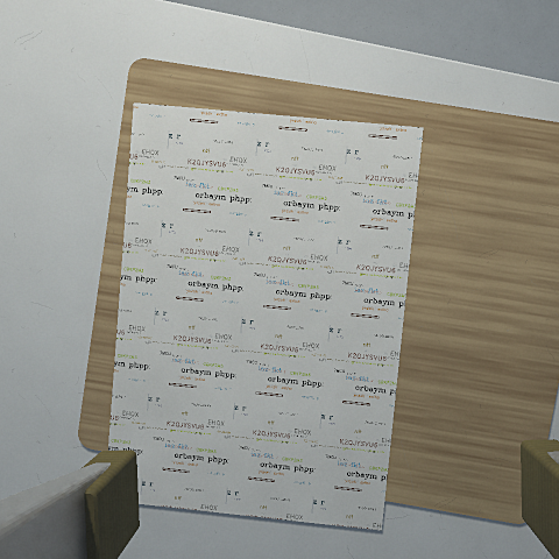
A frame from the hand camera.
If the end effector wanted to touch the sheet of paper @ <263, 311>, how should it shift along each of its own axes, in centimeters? Left: 4.5 cm / up: 2.0 cm / forward: 24.5 cm
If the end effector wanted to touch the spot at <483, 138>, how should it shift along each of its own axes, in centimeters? Right: 11.3 cm / up: 14.5 cm / forward: 23.9 cm
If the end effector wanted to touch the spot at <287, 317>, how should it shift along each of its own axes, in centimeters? Left: 2.7 cm / up: 1.6 cm / forward: 24.5 cm
